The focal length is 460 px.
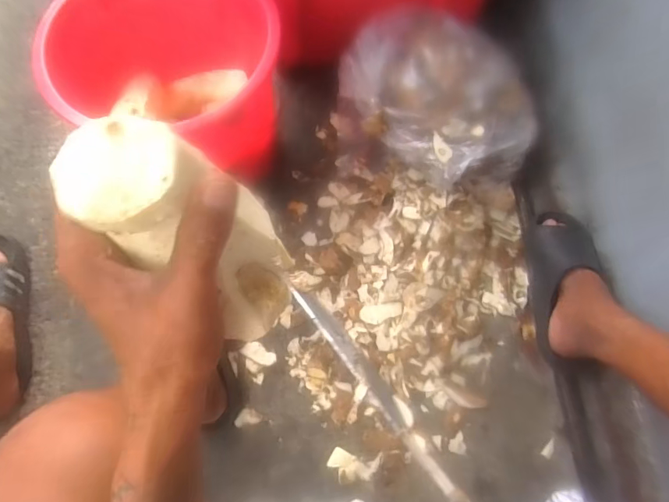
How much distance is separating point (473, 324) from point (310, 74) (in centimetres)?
56.4

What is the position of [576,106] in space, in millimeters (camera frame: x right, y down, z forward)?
(393, -235, 726)

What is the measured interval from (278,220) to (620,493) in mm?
648

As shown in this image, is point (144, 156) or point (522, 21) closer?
point (144, 156)

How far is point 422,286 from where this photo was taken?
2.429 feet

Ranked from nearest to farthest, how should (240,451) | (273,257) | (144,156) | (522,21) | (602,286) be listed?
1. (144,156)
2. (273,257)
3. (602,286)
4. (240,451)
5. (522,21)

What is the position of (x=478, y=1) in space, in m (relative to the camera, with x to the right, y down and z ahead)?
(0.238, -0.413, 0.740)

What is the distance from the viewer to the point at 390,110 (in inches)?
29.03

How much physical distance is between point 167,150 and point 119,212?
0.101 feet

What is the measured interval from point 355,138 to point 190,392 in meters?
0.670

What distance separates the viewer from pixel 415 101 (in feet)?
2.373

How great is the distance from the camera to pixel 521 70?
0.859 m

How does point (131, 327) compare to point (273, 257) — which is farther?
point (273, 257)

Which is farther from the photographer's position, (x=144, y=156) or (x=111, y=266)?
(x=111, y=266)

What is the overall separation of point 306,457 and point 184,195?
0.603 metres

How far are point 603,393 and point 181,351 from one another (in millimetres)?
653

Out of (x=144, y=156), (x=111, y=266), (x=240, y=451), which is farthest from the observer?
(x=240, y=451)

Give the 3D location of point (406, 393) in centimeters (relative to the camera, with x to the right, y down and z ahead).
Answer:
(11.4, 22.3, 71.6)

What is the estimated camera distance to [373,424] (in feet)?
2.317

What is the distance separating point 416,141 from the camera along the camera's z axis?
735 mm

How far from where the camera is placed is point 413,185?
81.5 centimetres

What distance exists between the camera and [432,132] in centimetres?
72.4

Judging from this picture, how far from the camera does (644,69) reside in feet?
1.921
